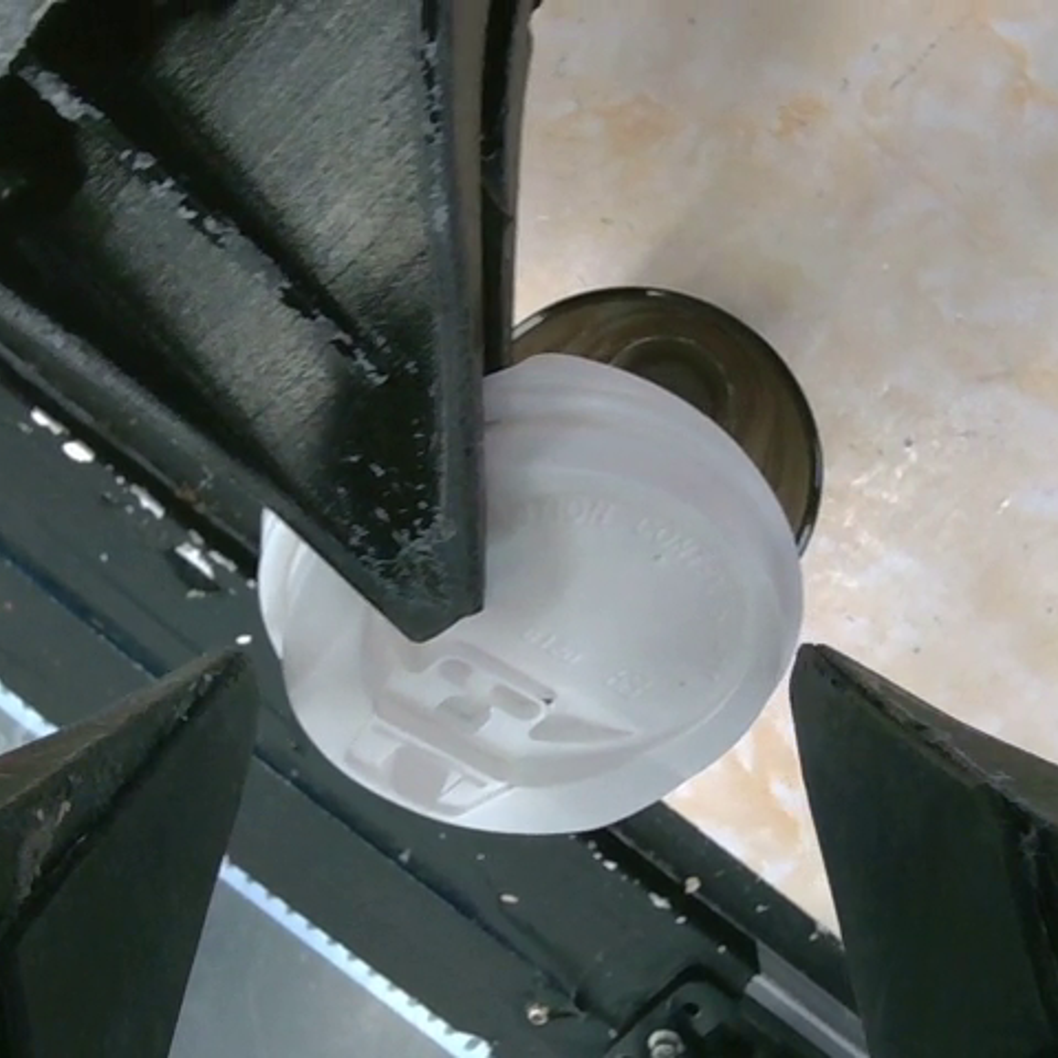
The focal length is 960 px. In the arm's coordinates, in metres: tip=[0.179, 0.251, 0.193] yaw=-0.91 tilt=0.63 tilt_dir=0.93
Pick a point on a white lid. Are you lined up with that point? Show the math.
White lid: pixel (523, 726)
Spot straight below the gripper: (521, 666)
Error right in the image ~ 0.000 m
Error up in the image ~ -0.011 m
Image right, in the arm's axes = (cos(yaw), sin(yaw)) = (cos(-0.91), sin(-0.91)) = (0.614, -0.790)
Image up, in the arm's axes = (-sin(yaw), cos(yaw)) = (0.790, 0.614)
Move = error right * image right + error up * image up = 0.000 * (0.614, -0.790) + (-0.011) * (0.790, 0.614) = (-0.009, -0.007) m
Target = tip + move = (0.179, 0.251) + (-0.009, -0.007) = (0.170, 0.244) m
Length of the move = sqrt((-0.009)**2 + (-0.007)**2) = 0.011 m
Lined up (within 0.02 m)? 0.011 < 0.02, so yes
